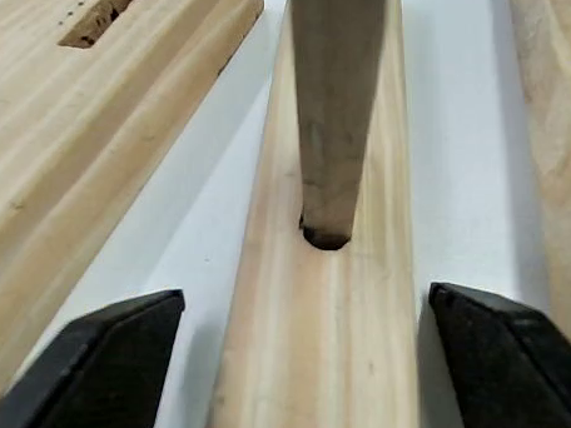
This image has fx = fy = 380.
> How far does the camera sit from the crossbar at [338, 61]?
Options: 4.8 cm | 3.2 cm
4.8 cm
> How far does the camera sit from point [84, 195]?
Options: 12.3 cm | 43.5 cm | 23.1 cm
12.3 cm
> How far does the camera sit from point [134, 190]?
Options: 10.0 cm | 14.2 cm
14.2 cm
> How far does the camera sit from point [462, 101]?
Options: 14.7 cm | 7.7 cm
14.7 cm
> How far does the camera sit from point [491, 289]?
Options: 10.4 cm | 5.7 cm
10.4 cm
